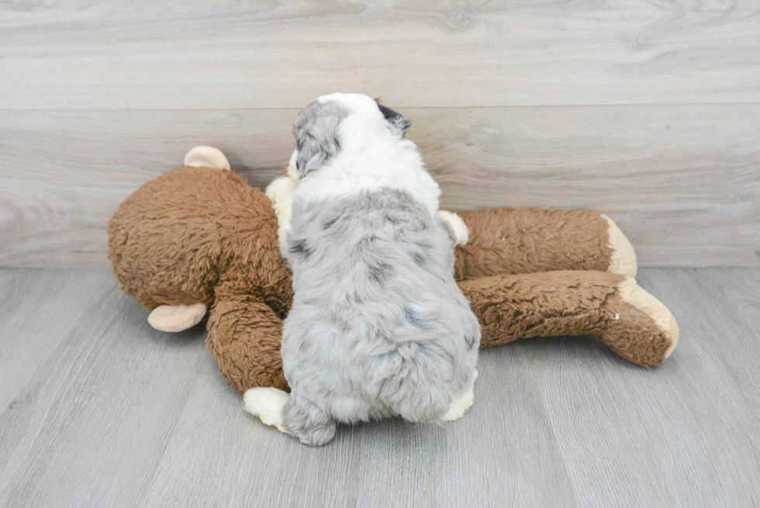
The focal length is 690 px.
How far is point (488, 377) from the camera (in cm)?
72.0
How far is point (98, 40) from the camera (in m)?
0.76
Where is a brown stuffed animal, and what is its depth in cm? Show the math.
Location: (252, 278)
Opposite edges: (108, 255), (667, 309)
Size in the image = sqrt((667 - 108)^2 + (309 - 255)^2) = 562 px
Physical size: about 58.9 cm
Depth = focal length * physical size / size in the image = 690 * 58.9 / 562 = 72.3 cm
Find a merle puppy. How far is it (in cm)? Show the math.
Location: (366, 280)
Opposite edges: (354, 94), (375, 416)
Size in the image = sqrt((375 - 354)^2 + (416 - 94)^2) = 323 px
Physical size: about 28.9 cm
Depth = focal length * physical size / size in the image = 690 * 28.9 / 323 = 61.7 cm
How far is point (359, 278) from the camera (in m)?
0.60
